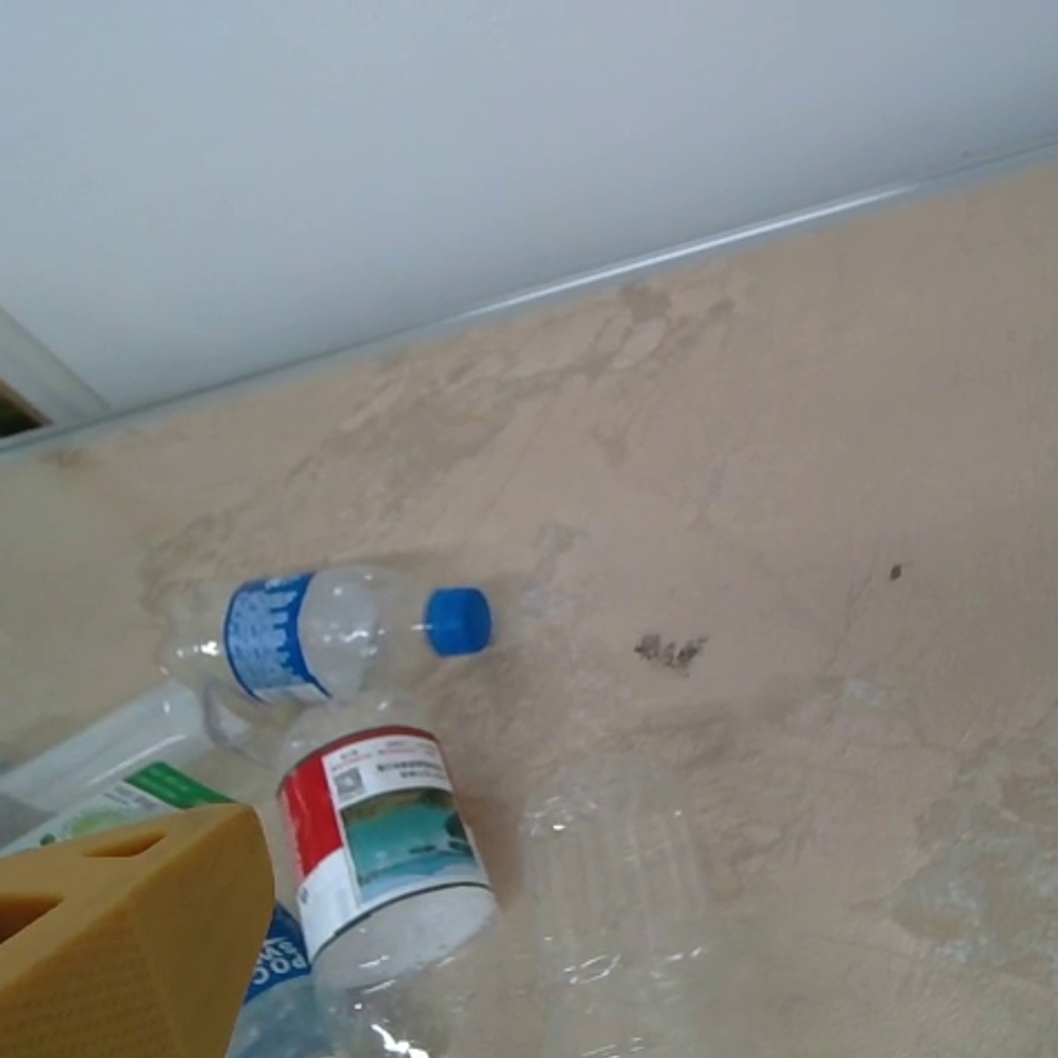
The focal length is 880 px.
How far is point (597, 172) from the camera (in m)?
0.59
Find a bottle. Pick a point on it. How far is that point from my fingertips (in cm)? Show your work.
Where the fingertips would meet: at (668, 847), depth ≈ 9.4 cm
Bottle: at (342, 630), depth ≈ 38.4 cm
Forward = object depth - fingertip depth = 38.4 - 9.4 = 29.0 cm
Right of the fingertips ≈ -14.1 cm
Down from the fingertips ≈ 1.0 cm
Straight-line distance = √(forward² + right² + down²) = √(29.0² + (-14.1)² + 1.0²) = 32.3 cm
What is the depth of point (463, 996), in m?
0.32
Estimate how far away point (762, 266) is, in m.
0.52
